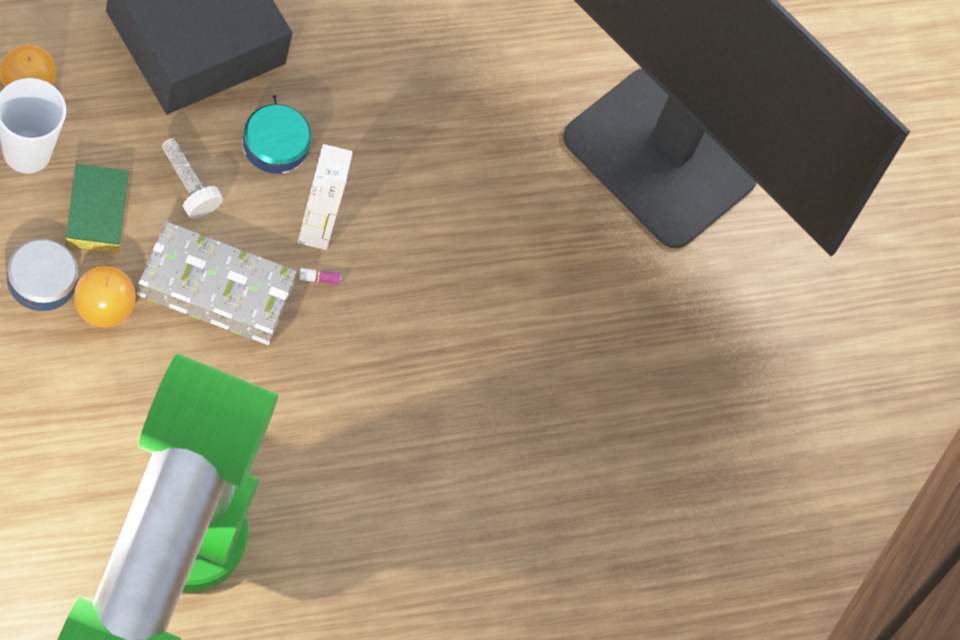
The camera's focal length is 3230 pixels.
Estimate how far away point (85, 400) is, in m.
3.88
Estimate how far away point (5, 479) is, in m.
3.82
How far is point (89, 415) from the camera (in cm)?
387.5
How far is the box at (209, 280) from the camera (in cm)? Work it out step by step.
Actual span: about 17.3 cm
Edges: (150, 258), (283, 308)
Apparent span = sqrt((283 - 150)^2 + (308 - 258)^2) = 142 px
Depth = focal length * actual span / apparent span = 3230 * 17.3 / 142 = 393.5 cm
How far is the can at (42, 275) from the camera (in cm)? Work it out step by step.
Actual span: about 8.9 cm
Edges: (42, 239), (42, 311)
Apparent span = 311 - 239 = 72 px
Depth = focal length * actual span / apparent span = 3230 * 8.9 / 72 = 399.3 cm
